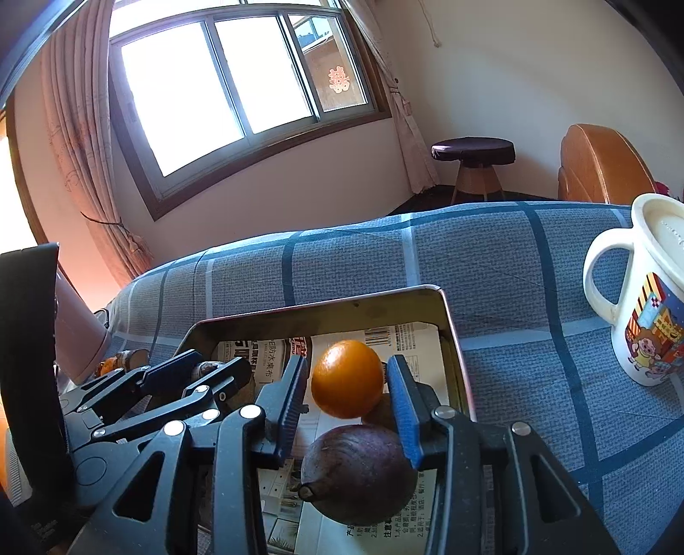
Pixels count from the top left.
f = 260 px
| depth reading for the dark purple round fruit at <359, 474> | 0.080 metres |
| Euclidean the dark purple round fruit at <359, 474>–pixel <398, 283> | 0.137 metres |
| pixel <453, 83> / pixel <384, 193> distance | 1.172 metres |
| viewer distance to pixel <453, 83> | 1.473 metres |
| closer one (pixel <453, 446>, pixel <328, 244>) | Pixel <453, 446> |
